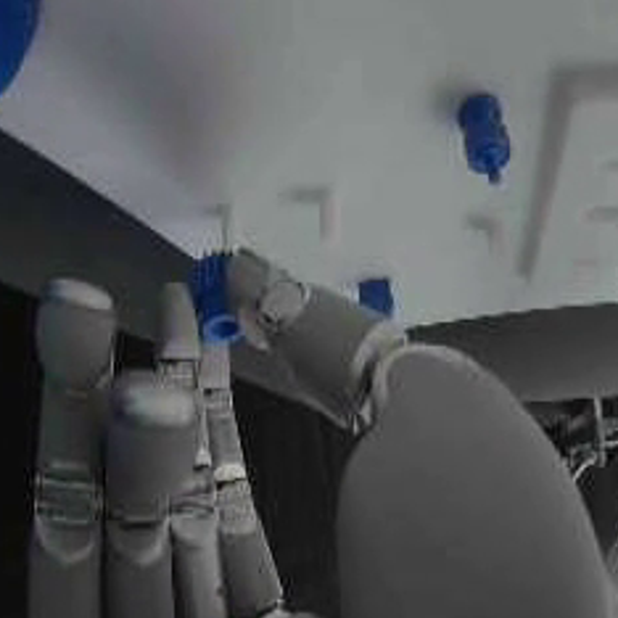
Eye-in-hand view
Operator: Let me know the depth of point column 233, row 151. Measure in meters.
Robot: It's about 0.122 meters away.
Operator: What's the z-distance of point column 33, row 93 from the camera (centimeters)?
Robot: Maybe 8.6 centimeters.
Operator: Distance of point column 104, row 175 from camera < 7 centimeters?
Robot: Nope
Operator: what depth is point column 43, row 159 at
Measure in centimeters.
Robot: Approximately 11.2 centimeters.
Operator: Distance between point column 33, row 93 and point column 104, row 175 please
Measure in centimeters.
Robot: Looks like 4.0 centimeters.
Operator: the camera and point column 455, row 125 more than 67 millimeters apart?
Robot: Yep
